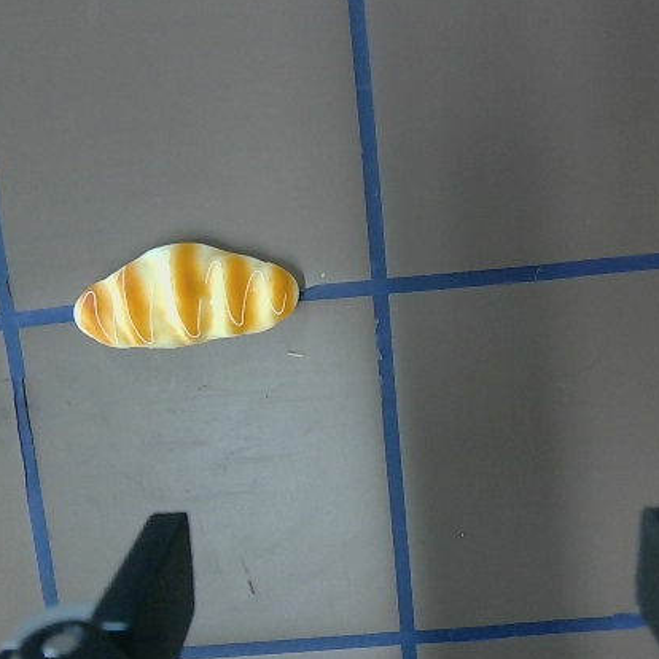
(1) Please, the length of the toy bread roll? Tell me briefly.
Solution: The overall length of the toy bread roll works out to 0.133 m.
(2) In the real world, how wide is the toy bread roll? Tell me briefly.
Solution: The physical width of the toy bread roll comes out to 0.060 m.
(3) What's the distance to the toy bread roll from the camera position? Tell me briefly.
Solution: Relative to the camera, the toy bread roll sits at a depth of 0.443 m.
